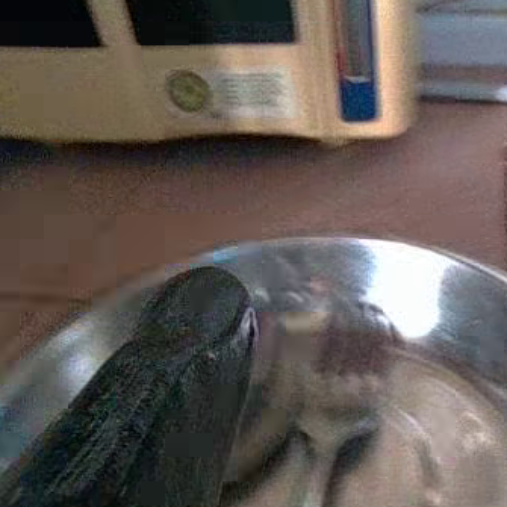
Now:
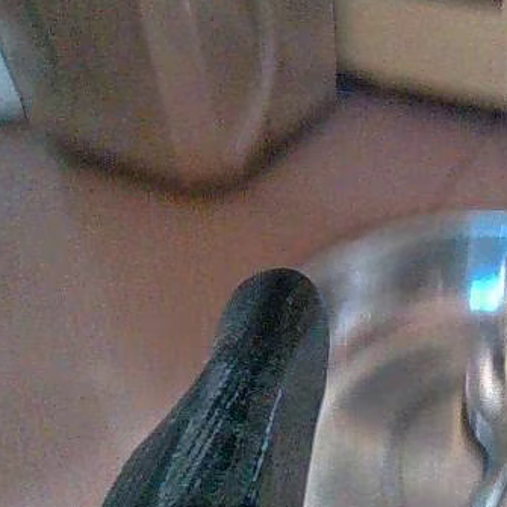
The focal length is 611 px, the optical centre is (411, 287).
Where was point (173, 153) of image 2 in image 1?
out of view
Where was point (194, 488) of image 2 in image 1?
on the gripper
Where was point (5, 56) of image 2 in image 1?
out of view
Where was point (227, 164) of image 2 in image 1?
out of view
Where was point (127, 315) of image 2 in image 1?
out of view
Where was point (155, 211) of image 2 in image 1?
out of view
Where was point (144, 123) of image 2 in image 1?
out of view
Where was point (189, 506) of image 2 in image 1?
on the gripper
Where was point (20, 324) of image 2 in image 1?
out of view
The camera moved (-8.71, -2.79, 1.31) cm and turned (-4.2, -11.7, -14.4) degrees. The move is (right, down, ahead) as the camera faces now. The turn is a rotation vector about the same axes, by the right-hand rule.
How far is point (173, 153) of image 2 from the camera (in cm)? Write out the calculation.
Same point in image 1: out of view, so can't triangulate
Depth ~ 24.9 cm
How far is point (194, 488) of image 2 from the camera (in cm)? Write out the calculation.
Same point in image 1: it moves with the camera, so can't triangulate
Depth ~ 5.9 cm
